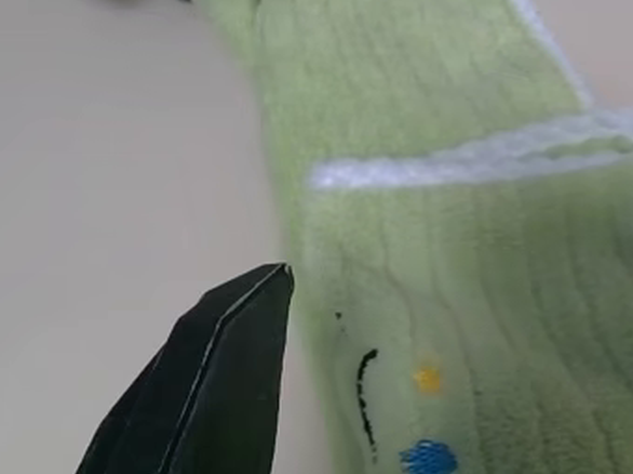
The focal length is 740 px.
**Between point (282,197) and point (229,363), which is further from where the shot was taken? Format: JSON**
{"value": "point (282,197)"}

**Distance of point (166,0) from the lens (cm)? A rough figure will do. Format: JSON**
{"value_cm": 30}

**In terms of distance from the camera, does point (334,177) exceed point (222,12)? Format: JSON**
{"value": false}

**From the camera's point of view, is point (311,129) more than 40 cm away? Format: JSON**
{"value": false}

